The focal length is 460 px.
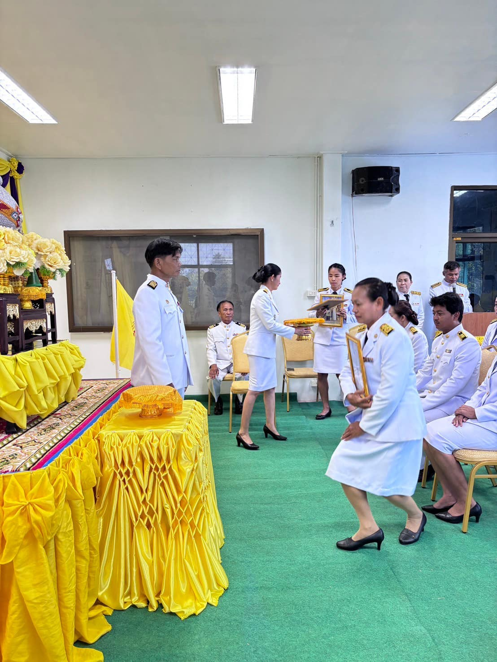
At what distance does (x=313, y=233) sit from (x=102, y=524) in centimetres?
474

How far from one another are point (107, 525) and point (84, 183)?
486 cm

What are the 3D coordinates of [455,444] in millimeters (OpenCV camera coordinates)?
(1222, 670, 2688)

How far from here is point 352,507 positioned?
2.98 m

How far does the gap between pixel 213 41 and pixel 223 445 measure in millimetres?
3256

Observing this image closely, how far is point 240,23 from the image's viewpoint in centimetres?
287

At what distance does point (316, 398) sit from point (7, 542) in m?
4.88

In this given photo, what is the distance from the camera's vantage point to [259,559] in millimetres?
2393

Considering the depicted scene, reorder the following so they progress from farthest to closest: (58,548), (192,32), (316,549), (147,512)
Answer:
(192,32) > (316,549) > (147,512) > (58,548)

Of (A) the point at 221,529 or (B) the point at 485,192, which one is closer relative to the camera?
(A) the point at 221,529

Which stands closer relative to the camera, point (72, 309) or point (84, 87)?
point (84, 87)

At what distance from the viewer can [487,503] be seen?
304cm

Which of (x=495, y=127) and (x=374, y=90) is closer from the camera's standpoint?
(x=374, y=90)

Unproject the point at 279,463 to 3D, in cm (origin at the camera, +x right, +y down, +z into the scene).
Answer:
(26, 110, 378)

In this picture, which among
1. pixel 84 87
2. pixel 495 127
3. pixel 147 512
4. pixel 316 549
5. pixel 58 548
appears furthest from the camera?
pixel 495 127

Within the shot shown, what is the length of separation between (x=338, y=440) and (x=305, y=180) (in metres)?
3.39

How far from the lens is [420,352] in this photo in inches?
149

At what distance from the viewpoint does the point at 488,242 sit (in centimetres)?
609

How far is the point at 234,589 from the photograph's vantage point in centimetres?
213

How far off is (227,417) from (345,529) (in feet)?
9.00

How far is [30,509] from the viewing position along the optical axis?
146cm

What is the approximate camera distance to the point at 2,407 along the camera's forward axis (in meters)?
1.89

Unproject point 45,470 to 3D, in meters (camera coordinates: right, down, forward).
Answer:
(-0.70, 0.48, 1.58)
